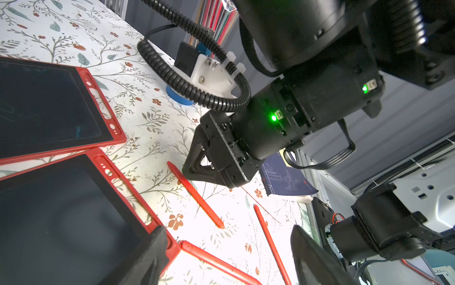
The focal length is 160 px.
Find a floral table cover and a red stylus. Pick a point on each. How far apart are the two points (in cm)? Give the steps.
Floral table cover: pixel (65, 32), depth ≈ 27.7 cm
Red stylus: pixel (199, 200), depth ≈ 21.5 cm
Gap in the image plane ≈ 35.1 cm
Depth gap = 27.7 − 21.5 = 6.2 cm
Distance = √(gap in the image plane² + depth gap²) = √(35.1² + 6.2²) = 35.6 cm
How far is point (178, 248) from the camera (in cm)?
16.6
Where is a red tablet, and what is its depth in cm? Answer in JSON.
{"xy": [54, 121], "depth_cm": 17.4}
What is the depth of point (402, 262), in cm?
46.1
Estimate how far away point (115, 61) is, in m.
0.304
